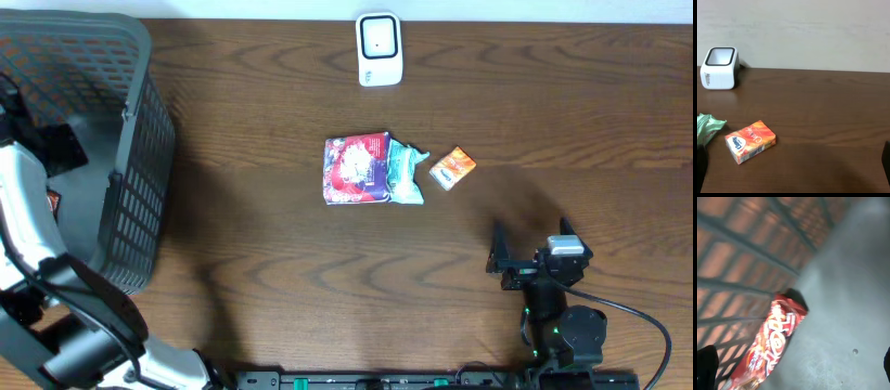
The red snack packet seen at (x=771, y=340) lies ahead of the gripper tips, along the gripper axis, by 99 millimetres.
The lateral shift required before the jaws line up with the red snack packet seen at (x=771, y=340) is 36 millimetres left.
